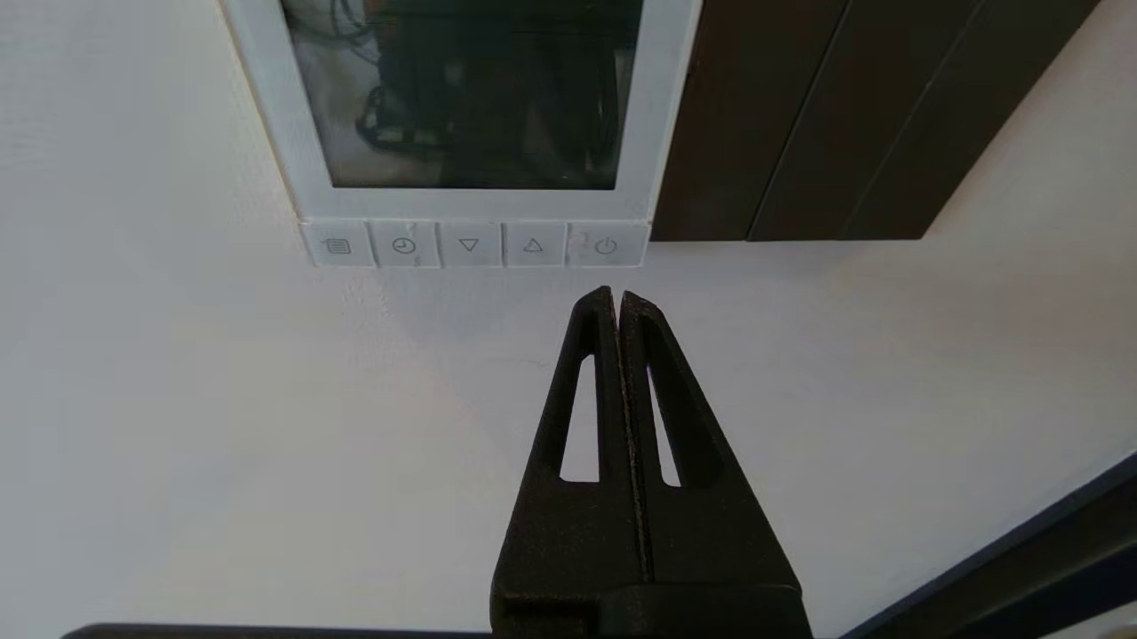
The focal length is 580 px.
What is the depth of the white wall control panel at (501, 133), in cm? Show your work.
True size ≈ 8.3 cm
Endpoints: (268, 133), (672, 133)
Apparent size = 672 - 268 = 404 px
Distance = focal length · true size / apparent size = 580 · 8.3 / 404 = 11.9 cm
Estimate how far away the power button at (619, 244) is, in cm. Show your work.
True size ≈ 2.0 cm
Endpoints: (568, 244), (647, 244)
Apparent size = 647 - 568 = 79 px
Distance = focal length · true size / apparent size = 580 · 2.0 / 79 = 14.7 cm
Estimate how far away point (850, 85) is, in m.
0.125
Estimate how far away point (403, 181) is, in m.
0.127
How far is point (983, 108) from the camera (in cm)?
13.3
